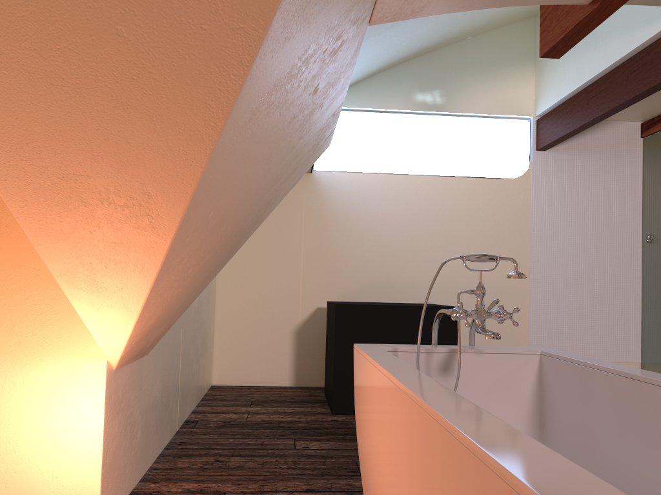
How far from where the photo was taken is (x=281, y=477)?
2650 mm

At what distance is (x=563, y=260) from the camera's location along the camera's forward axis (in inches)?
207

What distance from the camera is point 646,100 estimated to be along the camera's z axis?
480 cm

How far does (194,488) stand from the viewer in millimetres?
2472

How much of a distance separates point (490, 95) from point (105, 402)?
4.53 m

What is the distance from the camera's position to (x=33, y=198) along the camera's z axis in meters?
1.22

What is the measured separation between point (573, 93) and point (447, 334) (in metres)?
2.33

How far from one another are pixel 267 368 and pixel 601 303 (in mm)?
3108

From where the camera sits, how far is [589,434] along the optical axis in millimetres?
1827

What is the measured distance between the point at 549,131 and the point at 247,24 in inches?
186

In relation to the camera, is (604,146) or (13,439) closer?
(13,439)

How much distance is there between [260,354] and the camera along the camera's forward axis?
5.03 meters

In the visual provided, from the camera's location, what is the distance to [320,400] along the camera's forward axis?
445cm

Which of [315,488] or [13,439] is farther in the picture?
[315,488]

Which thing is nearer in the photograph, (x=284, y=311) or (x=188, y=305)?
(x=188, y=305)

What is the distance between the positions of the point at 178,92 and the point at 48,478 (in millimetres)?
1602

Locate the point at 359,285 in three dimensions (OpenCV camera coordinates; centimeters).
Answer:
(26, 14, 510)

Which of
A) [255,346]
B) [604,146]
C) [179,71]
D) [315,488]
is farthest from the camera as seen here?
[604,146]

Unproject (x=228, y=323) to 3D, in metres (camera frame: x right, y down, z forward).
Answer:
(-0.89, 0.47, 5.00)

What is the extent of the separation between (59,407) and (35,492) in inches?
12.0

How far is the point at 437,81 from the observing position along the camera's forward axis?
529cm

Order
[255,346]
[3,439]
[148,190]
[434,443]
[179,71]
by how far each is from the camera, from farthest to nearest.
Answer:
[255,346] → [3,439] → [148,190] → [434,443] → [179,71]

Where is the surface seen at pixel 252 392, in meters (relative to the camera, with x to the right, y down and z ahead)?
(-0.65, 1.01, 4.73)
